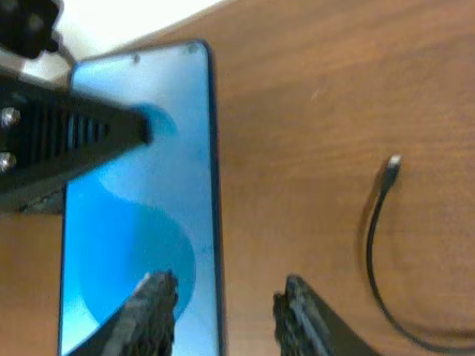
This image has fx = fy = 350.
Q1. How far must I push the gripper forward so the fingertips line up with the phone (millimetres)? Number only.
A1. 57

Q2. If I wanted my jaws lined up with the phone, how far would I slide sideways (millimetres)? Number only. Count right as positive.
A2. -38

